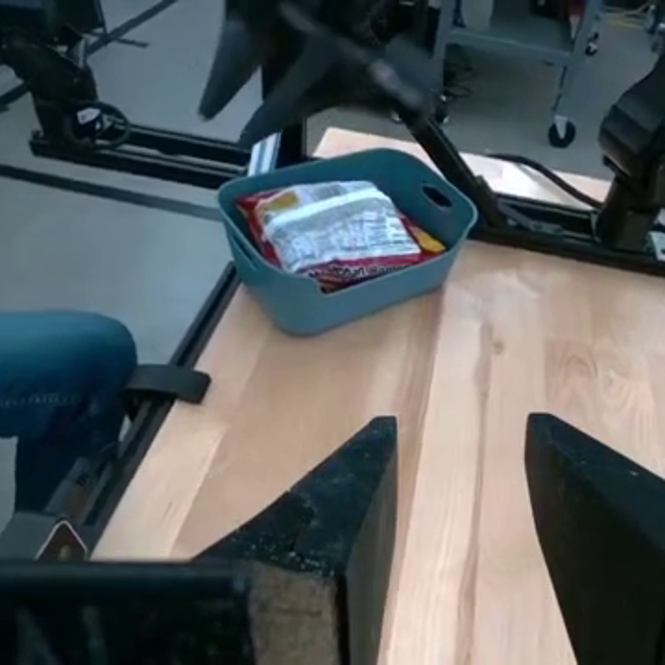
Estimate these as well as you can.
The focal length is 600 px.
Only counting the approach direction, the teal bin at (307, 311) is forward of the fingertip plane by 14.0 inches.
Lining my fingers up with the teal bin takes a sideways move of 3.4 inches left.
